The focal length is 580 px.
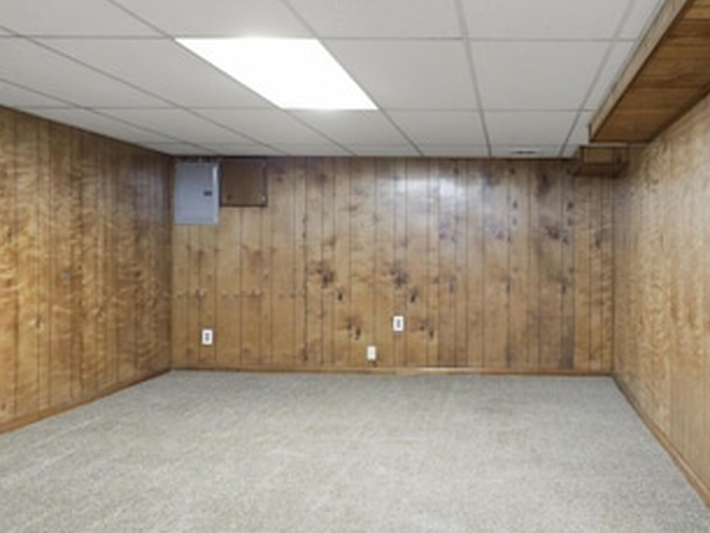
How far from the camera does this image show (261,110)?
3881 millimetres

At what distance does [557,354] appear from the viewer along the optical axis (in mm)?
5201

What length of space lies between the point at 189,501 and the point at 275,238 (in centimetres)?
327

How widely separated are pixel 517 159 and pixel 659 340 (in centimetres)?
245

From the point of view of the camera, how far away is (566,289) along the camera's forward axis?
5.19 meters

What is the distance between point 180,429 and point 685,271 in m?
3.34

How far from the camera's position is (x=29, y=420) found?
448 centimetres

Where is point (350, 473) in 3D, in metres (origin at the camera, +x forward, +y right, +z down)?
(3.14, 0.02, 1.09)

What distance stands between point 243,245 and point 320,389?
5.63 ft

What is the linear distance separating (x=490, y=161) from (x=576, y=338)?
189cm

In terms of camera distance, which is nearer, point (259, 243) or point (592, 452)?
point (592, 452)

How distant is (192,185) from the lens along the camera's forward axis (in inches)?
240

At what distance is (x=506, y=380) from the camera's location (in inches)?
200

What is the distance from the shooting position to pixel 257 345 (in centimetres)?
597

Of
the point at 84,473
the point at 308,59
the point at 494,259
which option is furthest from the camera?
the point at 494,259

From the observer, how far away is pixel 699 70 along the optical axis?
7.23 feet

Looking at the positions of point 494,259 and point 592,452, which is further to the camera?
point 494,259

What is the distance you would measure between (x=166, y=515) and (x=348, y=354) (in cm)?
304

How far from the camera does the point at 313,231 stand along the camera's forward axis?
581 cm

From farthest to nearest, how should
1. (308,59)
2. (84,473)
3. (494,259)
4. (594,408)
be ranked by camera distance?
(494,259), (594,408), (84,473), (308,59)

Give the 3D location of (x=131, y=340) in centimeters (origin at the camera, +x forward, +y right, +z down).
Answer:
(561, -181, 64)

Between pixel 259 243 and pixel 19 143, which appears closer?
pixel 19 143

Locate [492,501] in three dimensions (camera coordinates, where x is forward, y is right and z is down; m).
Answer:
(2.62, 0.66, 1.10)
